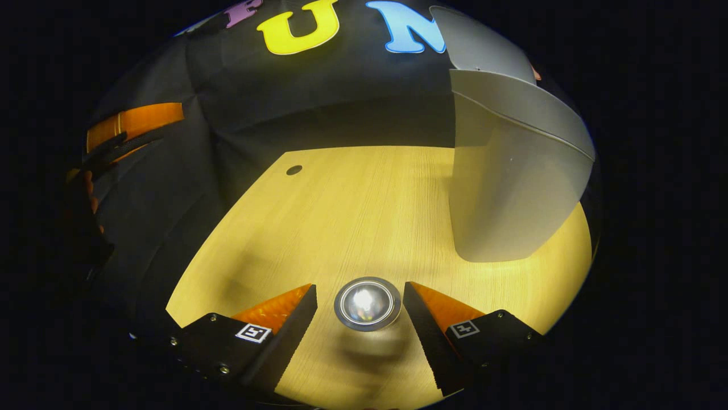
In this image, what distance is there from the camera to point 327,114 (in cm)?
47.0

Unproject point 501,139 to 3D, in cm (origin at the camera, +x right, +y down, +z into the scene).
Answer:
(11.4, -6.5, 10.3)

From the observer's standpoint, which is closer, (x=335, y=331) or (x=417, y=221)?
(x=335, y=331)

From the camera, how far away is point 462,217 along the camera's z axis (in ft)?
0.734

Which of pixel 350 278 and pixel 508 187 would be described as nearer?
pixel 508 187

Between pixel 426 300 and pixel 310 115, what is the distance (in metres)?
0.585

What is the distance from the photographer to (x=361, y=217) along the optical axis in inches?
12.68

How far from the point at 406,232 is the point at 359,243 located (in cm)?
7.9

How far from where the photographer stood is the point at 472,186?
7.14 inches

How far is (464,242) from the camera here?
0.721 feet

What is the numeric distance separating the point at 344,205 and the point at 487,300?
31.5 cm

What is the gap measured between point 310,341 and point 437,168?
17.86 inches

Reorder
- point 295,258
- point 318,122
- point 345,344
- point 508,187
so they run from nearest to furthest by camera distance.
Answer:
1. point 508,187
2. point 345,344
3. point 295,258
4. point 318,122

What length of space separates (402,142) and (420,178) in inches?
8.11

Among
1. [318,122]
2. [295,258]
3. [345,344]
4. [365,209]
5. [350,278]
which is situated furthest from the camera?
[318,122]

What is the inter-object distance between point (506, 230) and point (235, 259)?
0.455m

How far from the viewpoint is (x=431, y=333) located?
7.6 centimetres

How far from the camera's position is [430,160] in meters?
0.417

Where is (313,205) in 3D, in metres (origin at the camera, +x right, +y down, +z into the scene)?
(-0.097, -0.009, 0.365)

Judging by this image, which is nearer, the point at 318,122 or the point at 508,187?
the point at 508,187

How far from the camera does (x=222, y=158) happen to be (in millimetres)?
602

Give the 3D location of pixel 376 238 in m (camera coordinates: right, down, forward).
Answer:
(0.026, 0.053, 0.288)

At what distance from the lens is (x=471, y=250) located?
21.4 cm
